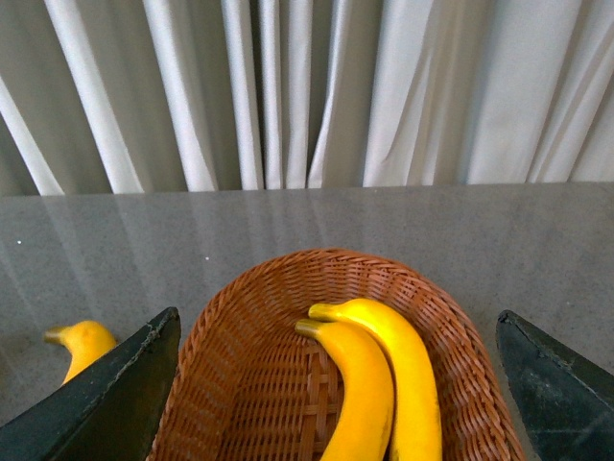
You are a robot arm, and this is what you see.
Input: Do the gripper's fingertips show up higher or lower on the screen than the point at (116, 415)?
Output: Higher
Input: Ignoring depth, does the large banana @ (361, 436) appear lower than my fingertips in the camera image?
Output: Yes
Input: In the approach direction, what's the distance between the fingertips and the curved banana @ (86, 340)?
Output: 18.2 centimeters
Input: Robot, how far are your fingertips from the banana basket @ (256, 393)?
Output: 26.1 centimeters
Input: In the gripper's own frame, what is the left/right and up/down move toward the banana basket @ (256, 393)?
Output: Left: 5.2 centimeters, down: 21.4 centimeters
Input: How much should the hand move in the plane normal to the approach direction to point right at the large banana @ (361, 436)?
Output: Right: 2.7 centimeters, down: 16.7 centimeters
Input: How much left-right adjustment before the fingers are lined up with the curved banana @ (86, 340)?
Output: Left: 21.5 centimeters
